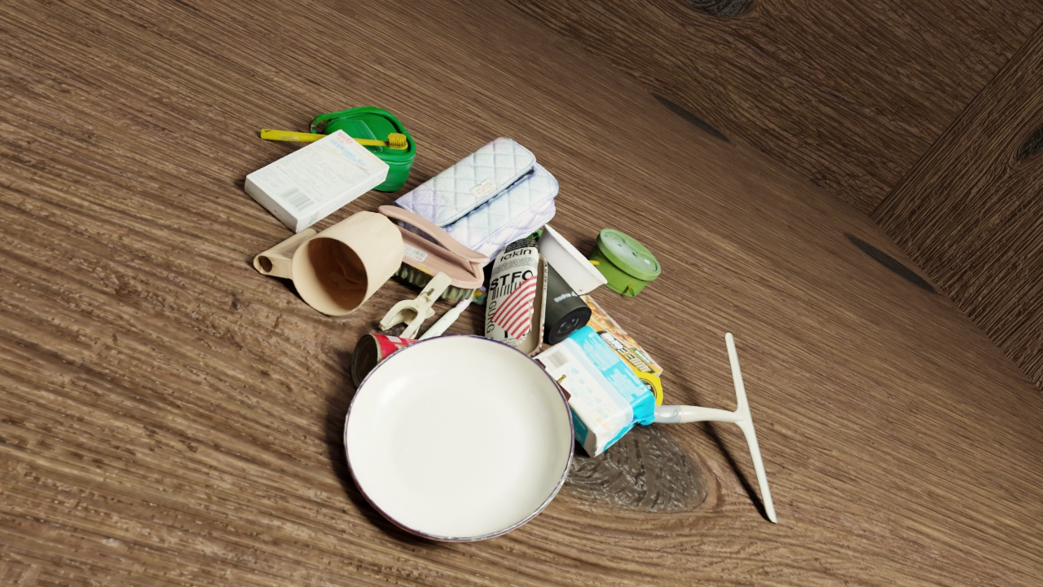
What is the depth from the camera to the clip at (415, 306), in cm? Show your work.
Opposite edges: (446, 274), (399, 336)
True size parallel to the image plane ≈ 8.4 cm
Size in pixels = √((446 − 399)² + (336 − 274)²) = 78 px
Focal length ≈ 750 px
Distance = focal length × true size / size in pixels = 750 × 8.4 / 78 = 80.8 cm
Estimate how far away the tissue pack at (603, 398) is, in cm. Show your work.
Opposite edges: (567, 337), (624, 434)
True size parallel to the image plane ≈ 12.4 cm
Size in pixels = √((624 − 567)² + (434 − 337)²) = 113 px
Distance = focal length × true size / size in pixels = 750 × 12.4 / 113 = 82.3 cm
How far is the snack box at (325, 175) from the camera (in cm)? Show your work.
Opposite edges: (265, 209), (374, 155)
True size parallel to the image plane ≈ 14.5 cm
Size in pixels = √((374 − 265)² + (209 − 155)²) = 122 px
Distance = focal length × true size / size in pixels = 750 × 14.5 / 122 = 89.1 cm
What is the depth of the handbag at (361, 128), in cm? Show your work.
Opposite edges: (317, 115), (400, 189)
True size parallel to the image plane ≈ 15.2 cm
Size in pixels = √((400 − 317)² + (189 − 115)²) = 111 px
Distance = focal length × true size / size in pixels = 750 × 15.2 / 111 = 102.7 cm
